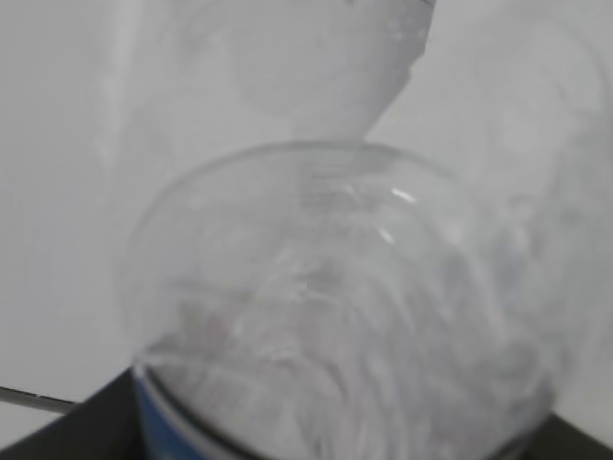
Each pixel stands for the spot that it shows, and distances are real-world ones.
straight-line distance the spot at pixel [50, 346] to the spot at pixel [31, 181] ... 4 inches.
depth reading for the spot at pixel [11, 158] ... 10 inches.
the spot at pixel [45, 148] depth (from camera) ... 10 inches.
